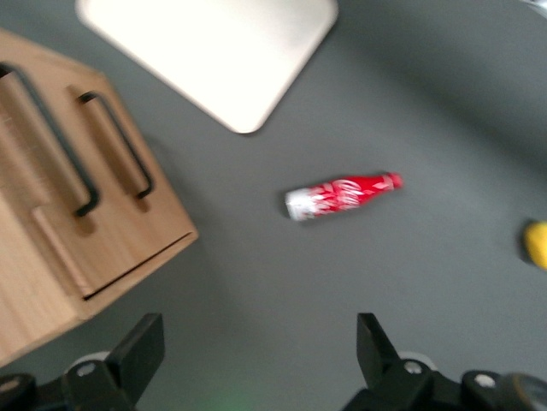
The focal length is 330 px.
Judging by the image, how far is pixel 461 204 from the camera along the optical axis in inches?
22.89

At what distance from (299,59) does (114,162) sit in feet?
1.120

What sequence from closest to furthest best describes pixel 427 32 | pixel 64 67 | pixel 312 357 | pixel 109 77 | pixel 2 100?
pixel 2 100 → pixel 64 67 → pixel 427 32 → pixel 109 77 → pixel 312 357

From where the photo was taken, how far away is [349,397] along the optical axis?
661mm

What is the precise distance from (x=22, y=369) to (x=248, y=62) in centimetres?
79.9

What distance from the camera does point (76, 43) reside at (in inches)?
23.02

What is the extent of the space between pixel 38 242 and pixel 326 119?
45.0 cm

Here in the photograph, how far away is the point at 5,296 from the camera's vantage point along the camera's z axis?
297 mm

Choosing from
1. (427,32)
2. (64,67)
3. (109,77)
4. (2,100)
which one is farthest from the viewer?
(109,77)

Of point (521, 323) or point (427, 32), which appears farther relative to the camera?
point (521, 323)

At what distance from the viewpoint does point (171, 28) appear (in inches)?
22.31

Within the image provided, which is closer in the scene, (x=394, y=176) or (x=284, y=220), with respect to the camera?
(x=394, y=176)

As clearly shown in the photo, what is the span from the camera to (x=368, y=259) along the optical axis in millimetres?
610

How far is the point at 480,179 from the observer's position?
22.51 inches

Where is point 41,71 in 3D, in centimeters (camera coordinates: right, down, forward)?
(-30.2, -17.2, 41.8)

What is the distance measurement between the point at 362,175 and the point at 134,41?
0.467 metres

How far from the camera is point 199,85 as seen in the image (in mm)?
579

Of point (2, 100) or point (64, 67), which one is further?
point (64, 67)

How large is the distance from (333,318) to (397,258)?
6.65 inches

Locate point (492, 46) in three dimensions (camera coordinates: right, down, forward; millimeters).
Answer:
(353, -261, 535)

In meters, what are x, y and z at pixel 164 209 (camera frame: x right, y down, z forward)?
(-0.188, 0.006, 0.547)

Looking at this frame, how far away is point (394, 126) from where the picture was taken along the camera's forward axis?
56.8 centimetres

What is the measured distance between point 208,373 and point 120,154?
470 mm
